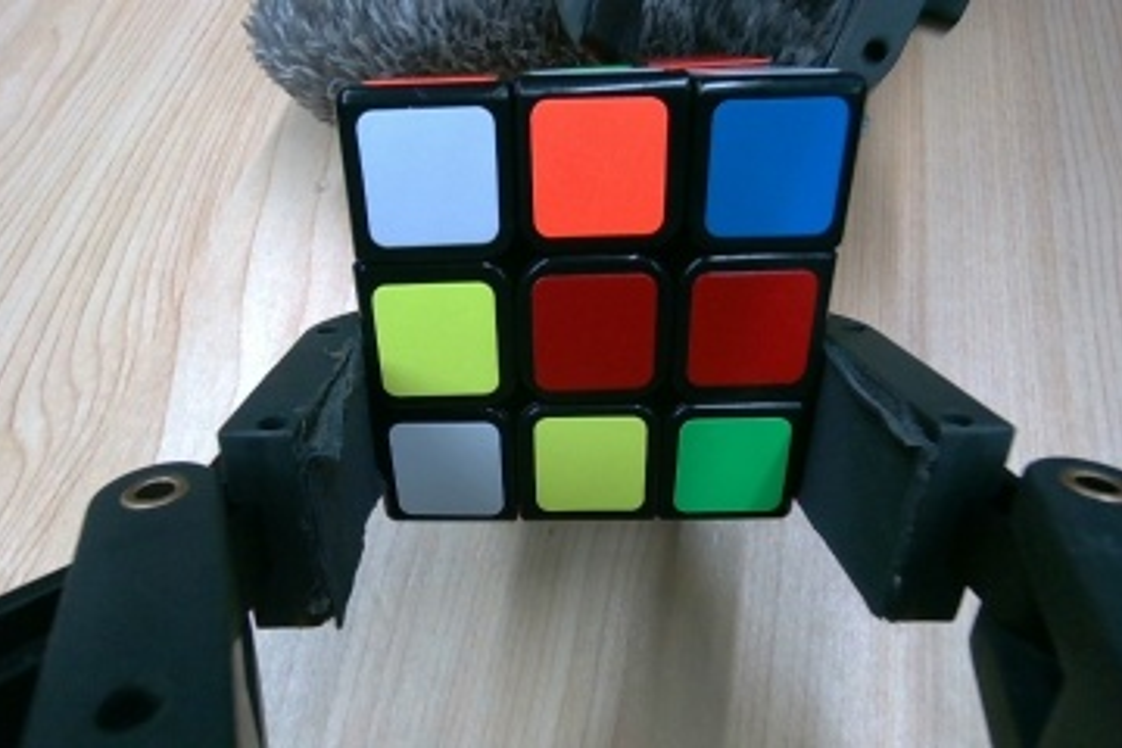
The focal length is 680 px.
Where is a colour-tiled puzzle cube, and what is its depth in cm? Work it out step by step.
Position in the image: (599, 210)
Edges: (359, 292), (827, 292)
Size in pixels = 827 - 359 = 468 px
True size: about 5.7 cm
Depth = focal length * true size / size in pixels = 680 * 5.7 / 468 = 8.3 cm
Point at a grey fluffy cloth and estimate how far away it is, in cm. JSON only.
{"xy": [331, 42], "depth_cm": 14.9}
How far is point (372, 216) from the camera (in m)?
0.081
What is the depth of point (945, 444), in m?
0.066
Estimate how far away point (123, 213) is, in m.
0.185
